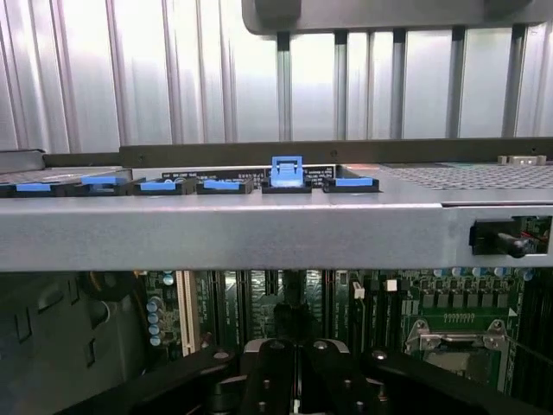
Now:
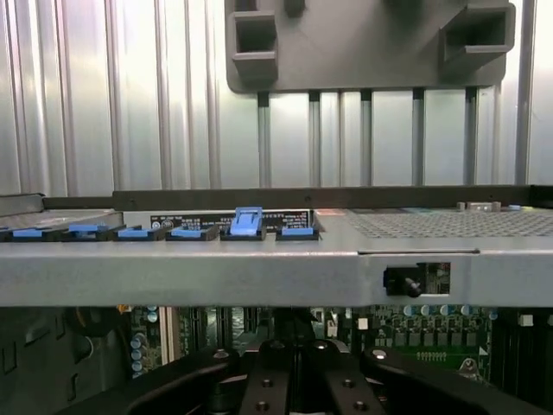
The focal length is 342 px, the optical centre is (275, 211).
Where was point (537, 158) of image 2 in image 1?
out of view
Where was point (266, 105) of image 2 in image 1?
[286, 49]
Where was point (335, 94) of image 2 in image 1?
[364, 35]
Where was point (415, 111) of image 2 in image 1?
[453, 54]
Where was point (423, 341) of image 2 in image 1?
[452, 303]
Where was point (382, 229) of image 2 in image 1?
[438, 181]
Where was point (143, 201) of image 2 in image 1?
[153, 157]
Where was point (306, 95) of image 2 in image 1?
[331, 36]
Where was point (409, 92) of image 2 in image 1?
[448, 32]
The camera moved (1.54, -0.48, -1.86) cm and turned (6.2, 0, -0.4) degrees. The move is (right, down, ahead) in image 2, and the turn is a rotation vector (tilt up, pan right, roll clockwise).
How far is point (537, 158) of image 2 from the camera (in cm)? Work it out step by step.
In image 1: out of view, so can't triangulate
Depth ≈ 26.0 cm
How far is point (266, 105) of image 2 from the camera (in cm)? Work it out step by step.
In image 1: (286, 49)
Lens distortion: small
With the camera's turn undone = (286, 49) rotated by (-6.2, 0, 0.4) degrees = (286, 92)
Disparity in x = 286 − 266 = 20 px
Pixels from centre = 286 − 275 = 11 px
Depth = (focal length × move right − pixels from centre × move ahead) / disparity = (342 × 1.54 − 11 × (-1.86)) / 20 = (526.68 − (-20.46)) / 20 = 547.14 / 20 = 27.4 cm
